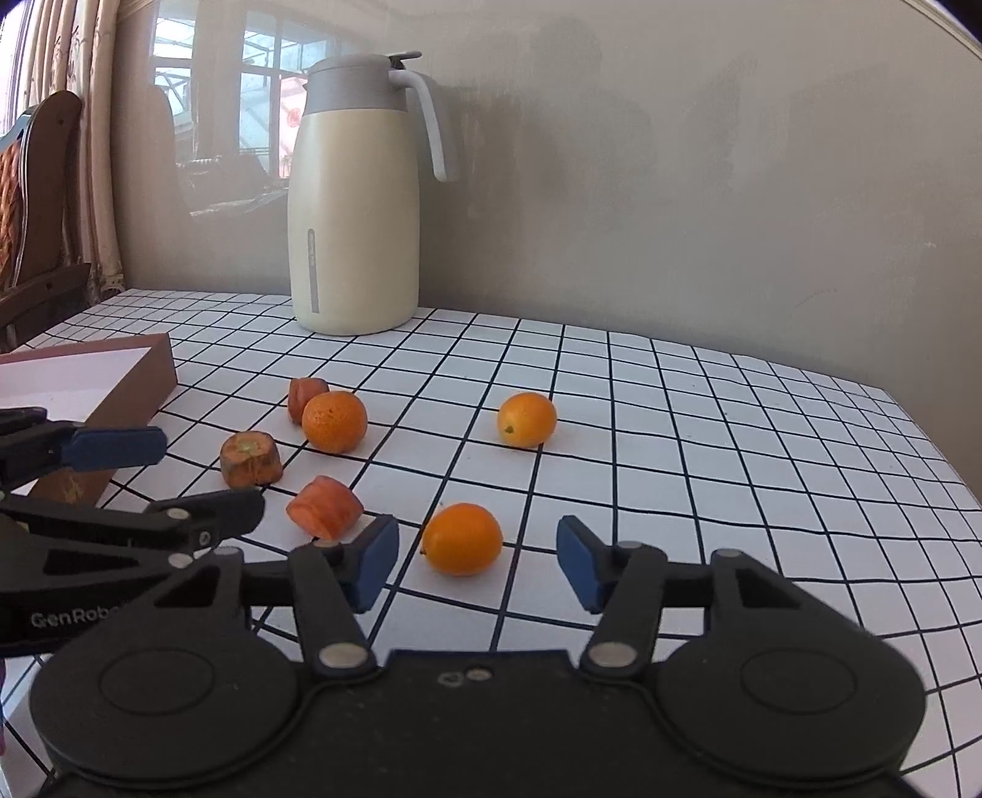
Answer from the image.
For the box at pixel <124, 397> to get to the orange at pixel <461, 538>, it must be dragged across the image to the right.
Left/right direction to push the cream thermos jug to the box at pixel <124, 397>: left.
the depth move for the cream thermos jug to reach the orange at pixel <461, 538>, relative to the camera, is closer
